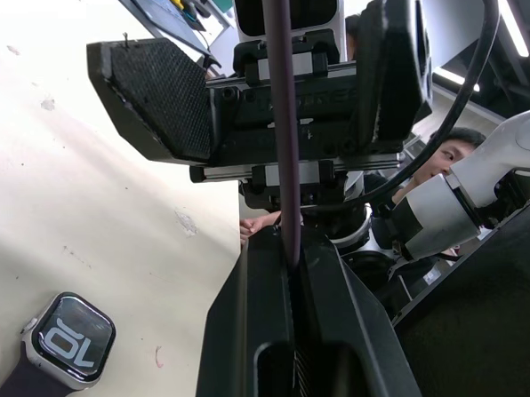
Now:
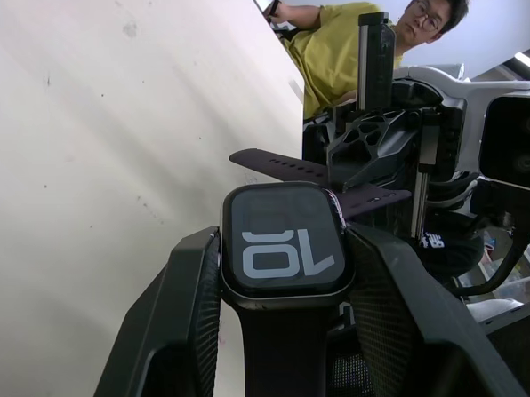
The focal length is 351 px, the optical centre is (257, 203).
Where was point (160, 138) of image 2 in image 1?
[97, 204]
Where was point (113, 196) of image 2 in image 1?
[50, 263]
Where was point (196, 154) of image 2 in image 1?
[135, 213]
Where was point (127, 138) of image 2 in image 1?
[63, 210]
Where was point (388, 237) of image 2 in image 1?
on the gripper
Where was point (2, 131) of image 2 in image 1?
out of view
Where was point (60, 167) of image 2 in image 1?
out of view
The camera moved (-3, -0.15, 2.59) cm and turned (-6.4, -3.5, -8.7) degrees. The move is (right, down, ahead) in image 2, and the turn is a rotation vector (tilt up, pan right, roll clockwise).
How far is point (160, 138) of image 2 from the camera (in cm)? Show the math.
In image 1: (97, 204)
Lens distortion: small
With the camera's turn undone = (97, 204) rotated by (6.4, 3.5, 8.7) degrees = (125, 143)
Parallax in x = 125 - 160 = -35 px
Pixels from centre = 125 - 257 = -132 px
Depth = (focal length * move right - pixels from centre * move ahead) / parallax = (351 * (-3) - (-132) * 2.59) / (-35) = (-1053 - (-341.88)) / (-35) = -711.12 / (-35) = 20.3 cm
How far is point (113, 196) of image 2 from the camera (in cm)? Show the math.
In image 1: (50, 263)
Lens distortion: small
With the camera's turn undone = (50, 263) rotated by (6.4, 3.5, 8.7) degrees = (76, 193)
Parallax in x = 76 - 113 = -37 px
Pixels from centre = 76 - 257 = -181 px
Depth = (focal length * move right - pixels from centre * move ahead) / parallax = (351 * (-3) - (-181) * 2.59) / (-37) = (-1053 - (-468.79)) / (-37) = -584.21 / (-37) = 15.8 cm
